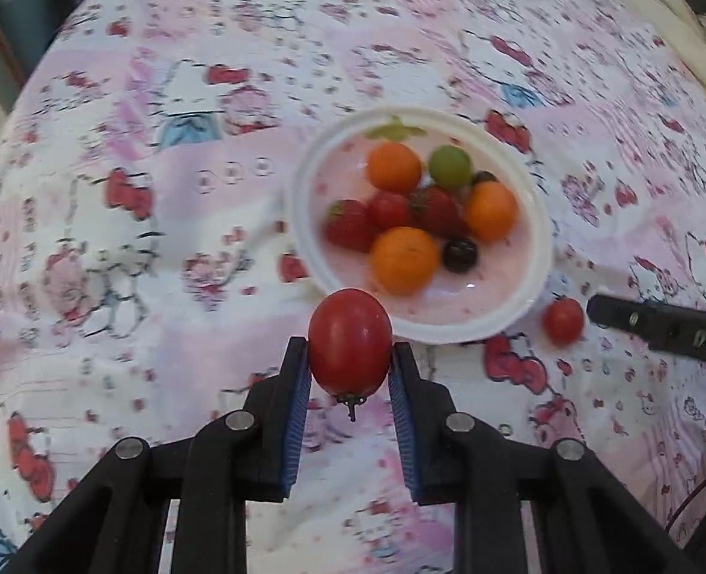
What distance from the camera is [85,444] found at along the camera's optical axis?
0.534 feet

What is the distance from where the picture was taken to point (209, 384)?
0.20 m

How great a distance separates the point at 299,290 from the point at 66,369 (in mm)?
161

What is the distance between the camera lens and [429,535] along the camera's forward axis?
164 millimetres

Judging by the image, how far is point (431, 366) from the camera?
23.2 cm

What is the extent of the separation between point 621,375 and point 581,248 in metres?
0.11

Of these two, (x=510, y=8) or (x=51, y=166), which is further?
(x=510, y=8)

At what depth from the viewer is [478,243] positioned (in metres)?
0.27

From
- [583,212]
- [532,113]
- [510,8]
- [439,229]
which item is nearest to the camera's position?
[439,229]

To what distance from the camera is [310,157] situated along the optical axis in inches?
10.09

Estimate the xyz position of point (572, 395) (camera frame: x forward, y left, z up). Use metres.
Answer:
(0.221, -0.155, -0.079)

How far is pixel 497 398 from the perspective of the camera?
0.22m

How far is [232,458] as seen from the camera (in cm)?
6.7

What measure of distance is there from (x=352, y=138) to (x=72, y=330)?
0.837ft

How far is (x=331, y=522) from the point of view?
17.7cm

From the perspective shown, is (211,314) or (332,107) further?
(332,107)

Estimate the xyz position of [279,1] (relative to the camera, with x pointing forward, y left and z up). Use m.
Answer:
(0.354, 0.092, 0.354)

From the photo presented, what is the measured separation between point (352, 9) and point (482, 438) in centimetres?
47.0

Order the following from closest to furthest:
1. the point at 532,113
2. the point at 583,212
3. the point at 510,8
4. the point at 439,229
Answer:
1. the point at 439,229
2. the point at 583,212
3. the point at 532,113
4. the point at 510,8

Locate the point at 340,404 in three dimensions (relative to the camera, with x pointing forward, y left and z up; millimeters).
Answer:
(206, 7, -68)

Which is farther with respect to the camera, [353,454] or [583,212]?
[583,212]

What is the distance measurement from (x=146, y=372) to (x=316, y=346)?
0.426ft

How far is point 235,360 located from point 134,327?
73 millimetres
